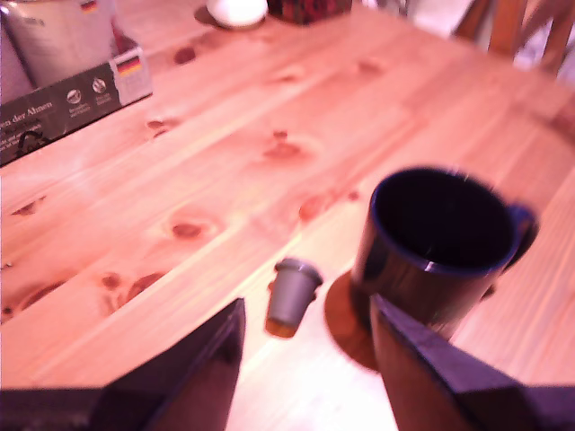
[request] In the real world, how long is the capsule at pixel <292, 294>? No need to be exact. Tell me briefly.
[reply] Estimated 0.05 m.
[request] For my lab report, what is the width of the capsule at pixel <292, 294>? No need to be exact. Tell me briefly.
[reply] Probably around 0.03 m.
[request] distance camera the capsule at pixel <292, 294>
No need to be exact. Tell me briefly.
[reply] Roughly 0.27 m from the viewpoint.
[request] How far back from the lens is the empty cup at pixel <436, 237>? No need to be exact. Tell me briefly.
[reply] Looks like 0.29 m.
